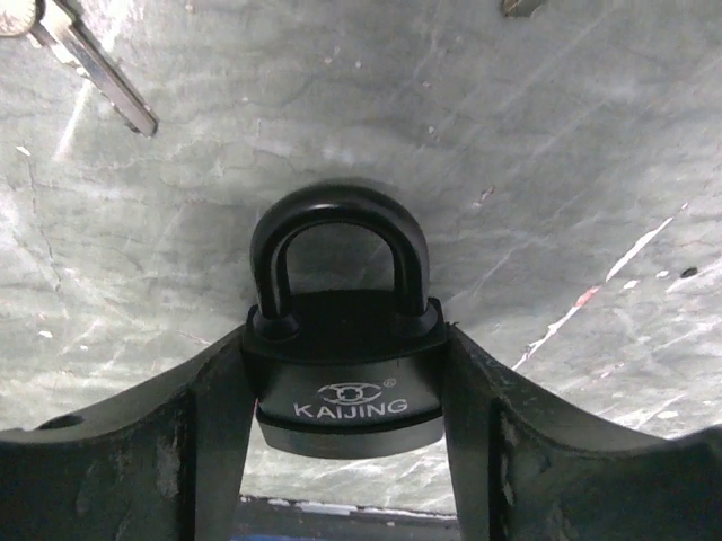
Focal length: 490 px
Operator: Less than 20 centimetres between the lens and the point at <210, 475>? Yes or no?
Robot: Yes.
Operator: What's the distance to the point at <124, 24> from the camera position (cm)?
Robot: 8.6 centimetres.
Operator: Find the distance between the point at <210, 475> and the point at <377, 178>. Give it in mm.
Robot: 71 millimetres.
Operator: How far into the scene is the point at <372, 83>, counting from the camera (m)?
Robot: 0.095 metres.
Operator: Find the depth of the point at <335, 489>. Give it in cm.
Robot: 24.9 centimetres.
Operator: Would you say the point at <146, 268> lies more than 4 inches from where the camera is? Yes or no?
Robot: Yes.
